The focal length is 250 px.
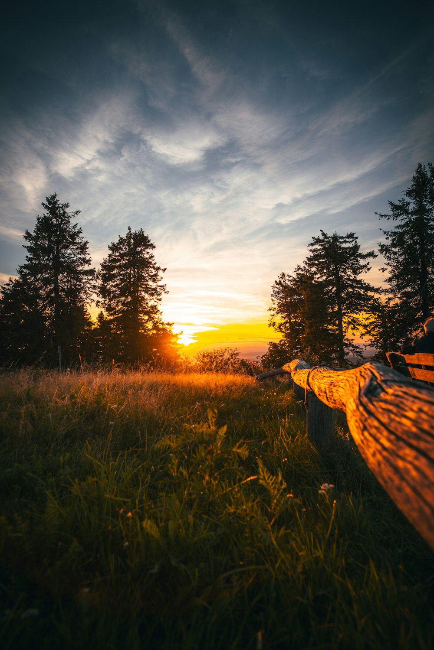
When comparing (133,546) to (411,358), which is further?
(411,358)

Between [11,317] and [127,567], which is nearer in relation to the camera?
[127,567]

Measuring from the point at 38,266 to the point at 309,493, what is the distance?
2571cm

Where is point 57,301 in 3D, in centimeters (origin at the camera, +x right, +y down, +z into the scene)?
(-1355, -200, 2116)

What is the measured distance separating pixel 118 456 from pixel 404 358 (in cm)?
347

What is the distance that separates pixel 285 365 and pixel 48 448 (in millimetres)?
6211

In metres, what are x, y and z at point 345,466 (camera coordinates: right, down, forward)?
(1.35, 1.48, 2.62)

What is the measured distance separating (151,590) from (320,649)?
77cm

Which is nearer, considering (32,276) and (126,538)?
(126,538)

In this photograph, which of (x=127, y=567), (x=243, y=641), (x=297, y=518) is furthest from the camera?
(x=297, y=518)

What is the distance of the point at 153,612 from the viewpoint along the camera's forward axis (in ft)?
3.74

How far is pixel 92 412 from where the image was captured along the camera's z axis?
3494mm

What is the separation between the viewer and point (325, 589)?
1244mm

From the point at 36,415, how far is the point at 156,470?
1.83 meters

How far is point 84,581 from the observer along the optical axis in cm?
122

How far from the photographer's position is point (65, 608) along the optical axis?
1.12 metres

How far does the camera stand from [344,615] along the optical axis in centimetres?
108

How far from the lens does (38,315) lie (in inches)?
789

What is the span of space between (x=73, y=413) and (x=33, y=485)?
1465mm

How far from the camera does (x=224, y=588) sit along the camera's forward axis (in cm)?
125

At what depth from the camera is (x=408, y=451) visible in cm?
96

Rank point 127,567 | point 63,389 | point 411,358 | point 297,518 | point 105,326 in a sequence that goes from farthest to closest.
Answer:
point 105,326 > point 63,389 > point 411,358 > point 297,518 > point 127,567

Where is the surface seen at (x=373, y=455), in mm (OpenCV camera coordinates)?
(726, 609, 1161)
